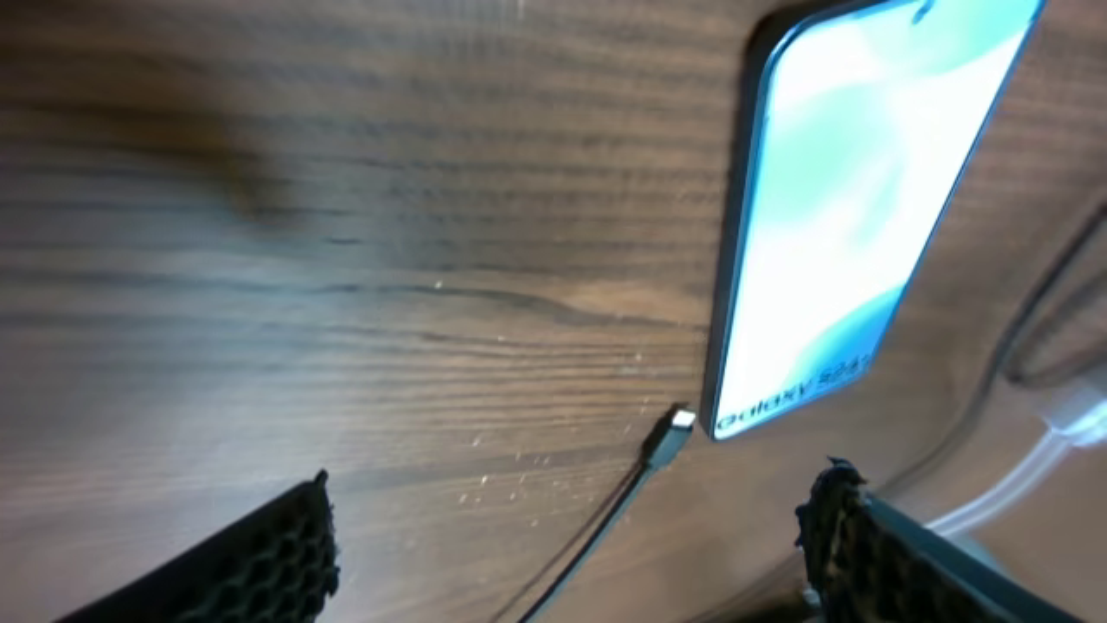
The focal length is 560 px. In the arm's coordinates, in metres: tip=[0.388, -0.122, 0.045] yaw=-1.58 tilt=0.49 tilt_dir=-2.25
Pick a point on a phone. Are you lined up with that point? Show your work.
Phone: pixel (874, 77)
Going straight down, the gripper lands at: (461, 307)
Gap right in the picture ≈ 0.096 m
Gap up in the picture ≈ 0.044 m
Picture right, in the arm's axes = (cos(yaw), sin(yaw)) = (cos(-1.58), sin(-1.58)) = (-0.009, -1.000)
Picture up, in the arm's axes = (-sin(yaw), cos(yaw)) = (1.000, -0.009)
Move = gap right · picture right + gap up · picture up = 0.096 · (-0.009, -1.000) + 0.044 · (1.000, -0.009) = (0.043, -0.096) m
Goal = tip + move = (0.388, -0.122) + (0.043, -0.096) = (0.431, -0.218) m
Length of the move = √(0.043² + (-0.096)²) = 0.105 m
Lined up (within 0.02 m)? 0.105 ≥ 0.02, so no
